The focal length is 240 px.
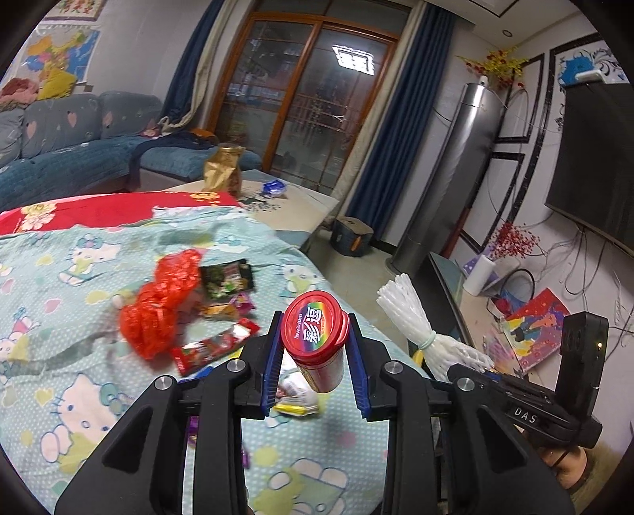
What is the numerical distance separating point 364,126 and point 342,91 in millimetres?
624

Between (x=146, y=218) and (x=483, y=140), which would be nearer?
(x=146, y=218)

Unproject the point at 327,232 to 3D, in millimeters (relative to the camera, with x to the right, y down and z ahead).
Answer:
(113, -254, 2213)

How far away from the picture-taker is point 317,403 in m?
0.203

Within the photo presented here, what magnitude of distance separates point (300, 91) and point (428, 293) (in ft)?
7.286

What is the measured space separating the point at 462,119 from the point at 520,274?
4.109ft

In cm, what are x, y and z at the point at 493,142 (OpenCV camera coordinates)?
(149.5, -99.1, 144.9)

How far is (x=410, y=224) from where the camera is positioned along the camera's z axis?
1866mm

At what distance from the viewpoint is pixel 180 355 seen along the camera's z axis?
20.5 centimetres

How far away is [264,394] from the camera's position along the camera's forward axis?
0.216 feet

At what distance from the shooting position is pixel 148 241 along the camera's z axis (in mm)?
326

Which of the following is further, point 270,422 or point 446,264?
point 446,264

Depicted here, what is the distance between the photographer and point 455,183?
155.3 centimetres

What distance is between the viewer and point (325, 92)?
2027mm

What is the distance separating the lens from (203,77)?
1.797 meters

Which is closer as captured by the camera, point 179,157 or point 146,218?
point 146,218

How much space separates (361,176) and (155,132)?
2.164 m

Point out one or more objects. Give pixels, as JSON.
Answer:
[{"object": "bedspread", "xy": [60, 285]}]
